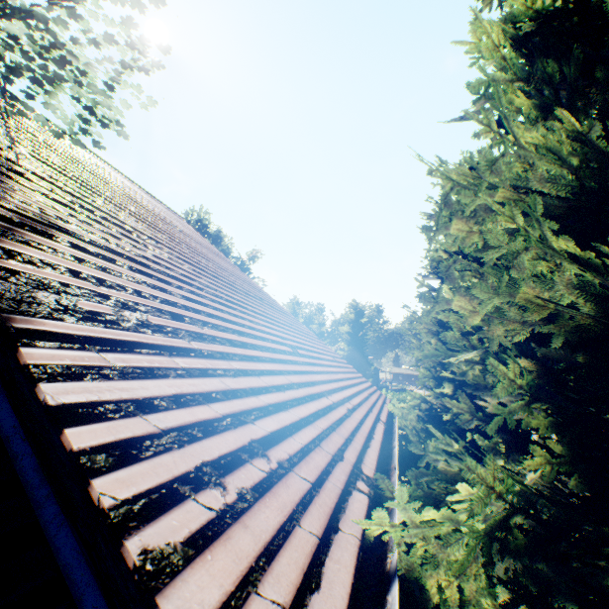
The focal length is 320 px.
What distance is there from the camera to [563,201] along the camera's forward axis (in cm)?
196

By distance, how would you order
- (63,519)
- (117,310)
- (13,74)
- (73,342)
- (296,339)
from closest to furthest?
(63,519) → (73,342) → (117,310) → (13,74) → (296,339)

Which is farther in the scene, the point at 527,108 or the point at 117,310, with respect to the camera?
the point at 527,108

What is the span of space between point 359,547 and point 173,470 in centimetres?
120

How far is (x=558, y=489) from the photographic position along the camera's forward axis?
93.7 inches

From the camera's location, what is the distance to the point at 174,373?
177 centimetres

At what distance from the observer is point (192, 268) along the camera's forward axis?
430cm

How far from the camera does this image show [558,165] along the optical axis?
1.92m

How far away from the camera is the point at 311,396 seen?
11.7 ft

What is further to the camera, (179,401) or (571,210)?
(571,210)

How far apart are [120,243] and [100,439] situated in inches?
91.0

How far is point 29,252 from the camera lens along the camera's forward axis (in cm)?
166

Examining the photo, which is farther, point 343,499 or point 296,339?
point 296,339

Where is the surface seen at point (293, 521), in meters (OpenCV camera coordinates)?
(-0.05, 1.02, 1.50)

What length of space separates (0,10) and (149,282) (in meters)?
2.48

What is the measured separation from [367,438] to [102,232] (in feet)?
11.9

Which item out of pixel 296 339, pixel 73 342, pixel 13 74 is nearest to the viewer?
pixel 73 342

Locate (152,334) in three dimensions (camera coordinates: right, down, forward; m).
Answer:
(-0.94, 0.18, 1.94)

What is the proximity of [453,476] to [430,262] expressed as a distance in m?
7.27

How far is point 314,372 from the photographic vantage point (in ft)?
15.7

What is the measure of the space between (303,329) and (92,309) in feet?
22.9

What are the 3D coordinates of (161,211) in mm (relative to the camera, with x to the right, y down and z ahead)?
(-2961, -1932, 6553)

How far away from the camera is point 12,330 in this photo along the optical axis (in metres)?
1.16
